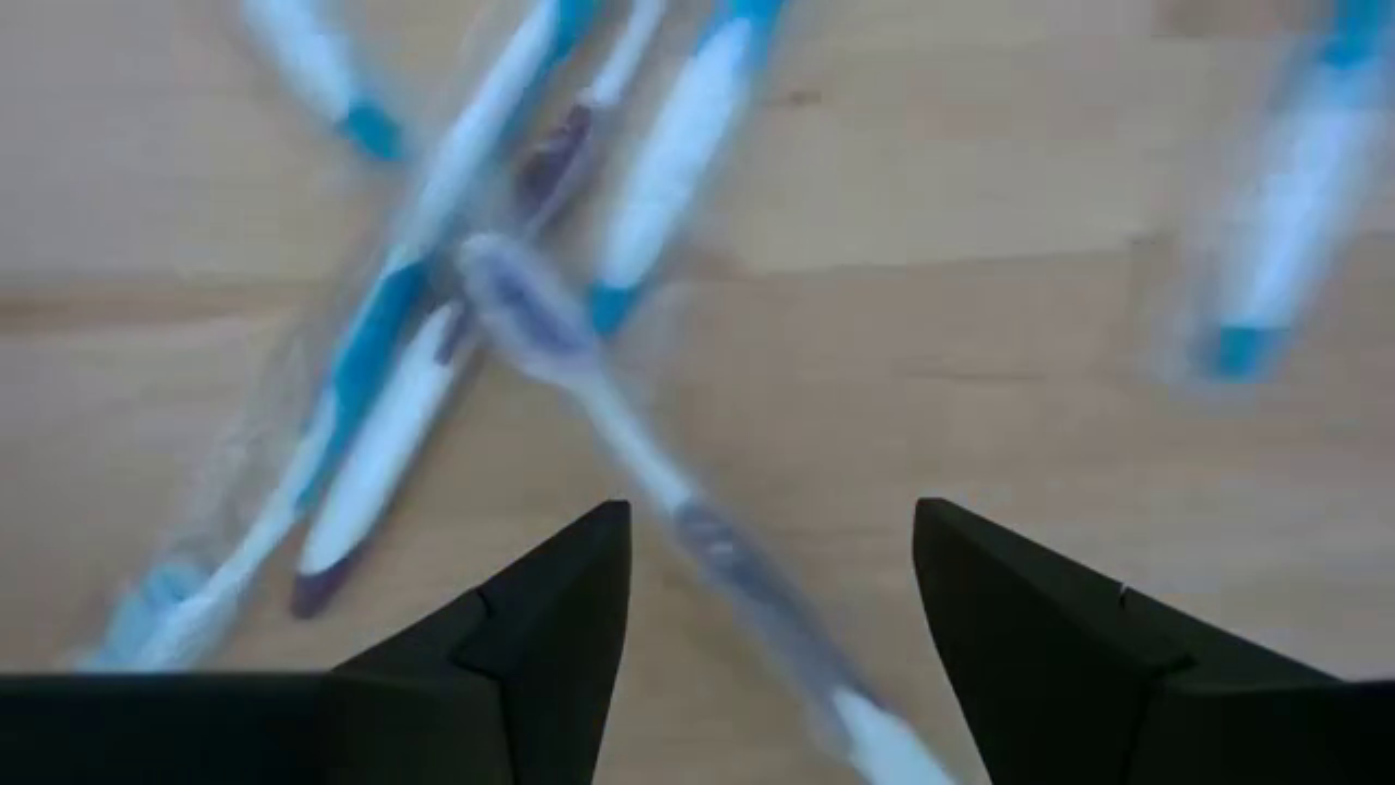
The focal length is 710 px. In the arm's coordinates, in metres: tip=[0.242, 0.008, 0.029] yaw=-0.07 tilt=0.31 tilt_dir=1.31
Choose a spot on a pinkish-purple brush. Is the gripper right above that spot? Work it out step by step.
Pinkish-purple brush: pixel (652, 472)
Where the gripper would land: (734, 472)
Gap right in the picture ≈ -0.019 m
Gap up in the picture ≈ 0.001 m
Picture right, in the arm's axes = (cos(yaw), sin(yaw)) = (cos(-0.07), sin(-0.07)) = (0.998, -0.070)
Picture up, in the arm's axes = (-sin(yaw), cos(yaw)) = (0.070, 0.998)
Move = gap right * picture right + gap up * picture up = -0.019 * (0.998, -0.070) + 0.001 * (0.070, 0.998) = (-0.019, 0.002) m
New position = tip + move = (0.242, 0.008) + (-0.019, 0.002) = (0.223, 0.010) m
Length of the move = sqrt((-0.019)^2 + 0.002^2) = 0.019 m
Lined up (within 0.02 m)? 0.019 < 0.02, so yes
